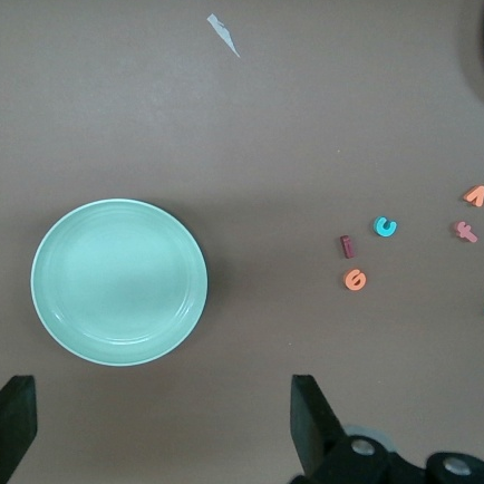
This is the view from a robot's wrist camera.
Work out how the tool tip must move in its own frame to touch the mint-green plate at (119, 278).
0.075 m left / 0.035 m down / 0.341 m forward
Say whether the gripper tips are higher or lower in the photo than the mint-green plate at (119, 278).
Lower
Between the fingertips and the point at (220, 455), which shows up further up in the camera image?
The fingertips
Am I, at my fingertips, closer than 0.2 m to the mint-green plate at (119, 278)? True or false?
False
